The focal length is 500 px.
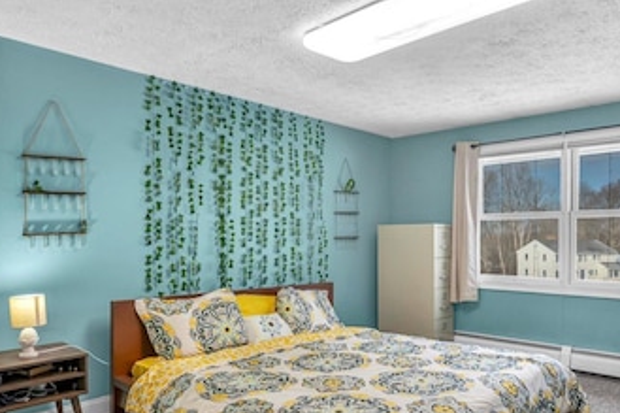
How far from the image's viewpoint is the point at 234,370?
2.94 m

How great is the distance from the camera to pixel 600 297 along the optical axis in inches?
172

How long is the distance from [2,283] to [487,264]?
4.35 metres

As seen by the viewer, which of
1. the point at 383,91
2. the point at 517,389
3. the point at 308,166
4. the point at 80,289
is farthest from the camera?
the point at 308,166

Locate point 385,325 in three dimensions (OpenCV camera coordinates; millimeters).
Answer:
(848, 1340, 5426)

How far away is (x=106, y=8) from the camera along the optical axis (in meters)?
2.74

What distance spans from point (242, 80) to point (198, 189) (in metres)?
0.91

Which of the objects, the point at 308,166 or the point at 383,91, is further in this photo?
the point at 308,166

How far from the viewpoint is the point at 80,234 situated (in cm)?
338

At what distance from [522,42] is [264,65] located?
1670 mm

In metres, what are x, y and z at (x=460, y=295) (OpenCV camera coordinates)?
(1.58, 0.94, 5.09)

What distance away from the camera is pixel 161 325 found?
3333 mm

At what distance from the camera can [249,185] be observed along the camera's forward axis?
439 cm

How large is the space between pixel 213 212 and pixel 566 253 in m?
3.29

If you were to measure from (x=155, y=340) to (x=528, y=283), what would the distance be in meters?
3.59

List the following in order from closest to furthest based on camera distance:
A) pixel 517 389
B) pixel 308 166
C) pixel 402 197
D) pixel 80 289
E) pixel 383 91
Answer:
pixel 517 389 < pixel 80 289 < pixel 383 91 < pixel 308 166 < pixel 402 197

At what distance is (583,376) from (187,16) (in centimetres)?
432

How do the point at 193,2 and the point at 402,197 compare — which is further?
the point at 402,197

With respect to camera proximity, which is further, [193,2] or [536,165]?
[536,165]

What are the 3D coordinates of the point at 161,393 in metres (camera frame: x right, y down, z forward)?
(-0.87, 1.10, 2.84)

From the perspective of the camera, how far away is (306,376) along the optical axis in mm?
2822

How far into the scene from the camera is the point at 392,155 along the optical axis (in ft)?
19.6

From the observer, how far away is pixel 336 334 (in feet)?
13.0
